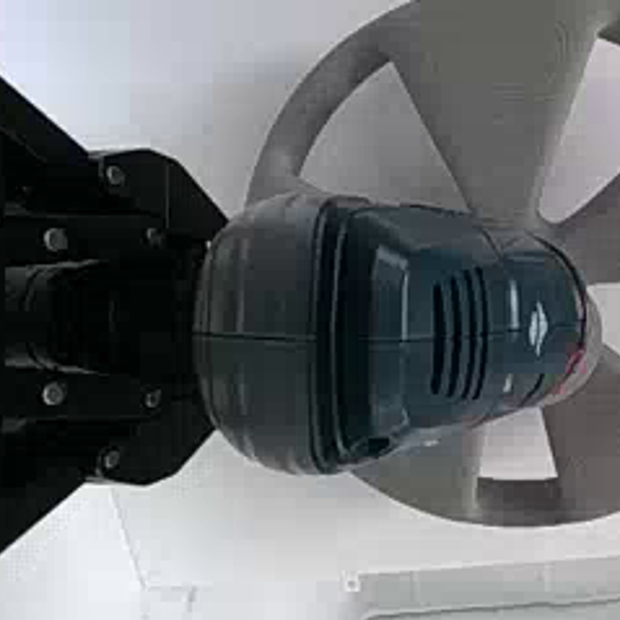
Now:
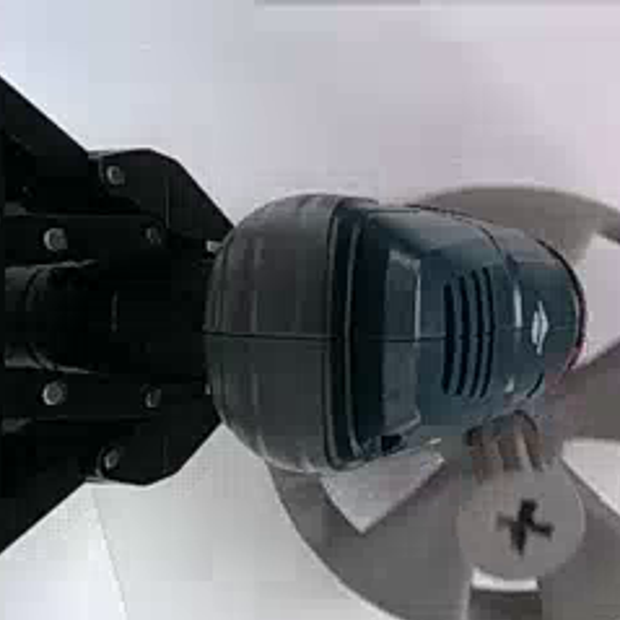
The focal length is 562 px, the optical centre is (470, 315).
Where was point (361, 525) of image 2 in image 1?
hidden
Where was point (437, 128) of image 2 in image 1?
out of view
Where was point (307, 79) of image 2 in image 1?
out of view
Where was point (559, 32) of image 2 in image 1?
out of view
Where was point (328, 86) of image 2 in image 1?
out of view
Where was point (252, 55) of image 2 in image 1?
out of view
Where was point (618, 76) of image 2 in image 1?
out of view
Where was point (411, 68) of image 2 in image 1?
out of view
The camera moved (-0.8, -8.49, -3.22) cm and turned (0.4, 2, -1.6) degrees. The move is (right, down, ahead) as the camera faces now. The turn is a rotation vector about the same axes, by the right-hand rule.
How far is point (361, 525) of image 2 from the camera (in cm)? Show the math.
Same point in image 1: hidden, so can't triangulate
Estimated depth ≈ 38.3 cm
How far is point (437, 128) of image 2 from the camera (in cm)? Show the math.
Same point in image 1: out of view, so can't triangulate
Estimated depth ≈ 34.7 cm
